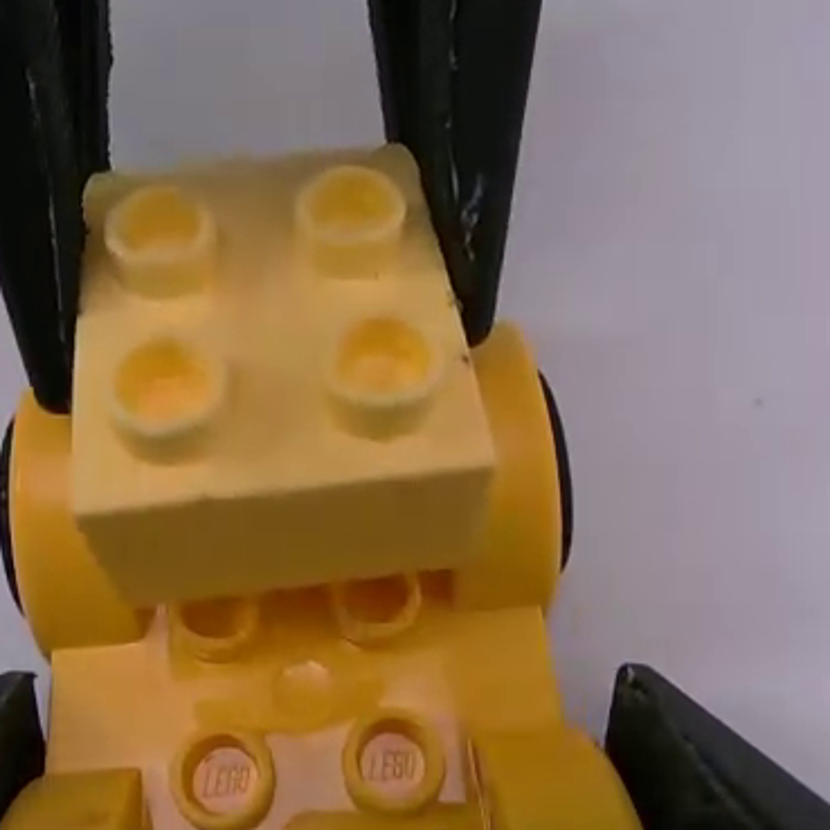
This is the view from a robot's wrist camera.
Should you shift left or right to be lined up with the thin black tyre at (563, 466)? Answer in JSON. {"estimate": "right"}
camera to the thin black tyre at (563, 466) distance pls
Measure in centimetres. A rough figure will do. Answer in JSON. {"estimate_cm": 10}
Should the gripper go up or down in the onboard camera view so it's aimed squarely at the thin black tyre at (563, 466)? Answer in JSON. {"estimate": "up"}
